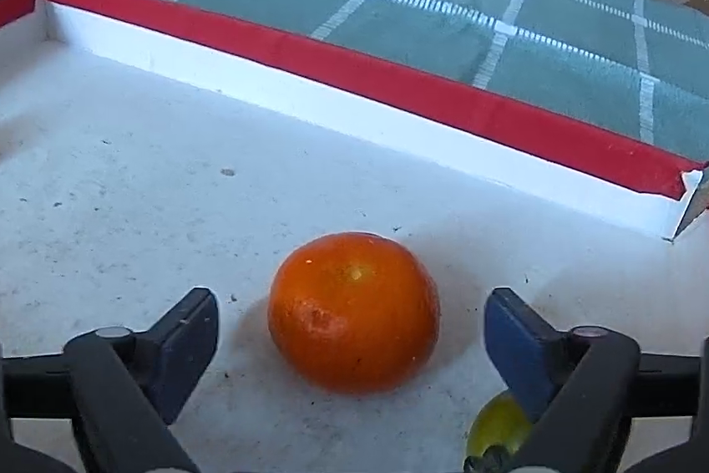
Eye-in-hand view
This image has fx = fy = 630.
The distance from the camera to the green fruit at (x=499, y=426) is 122 mm.
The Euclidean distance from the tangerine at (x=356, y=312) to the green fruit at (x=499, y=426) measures 46 mm.
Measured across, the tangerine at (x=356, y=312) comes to 44 mm.
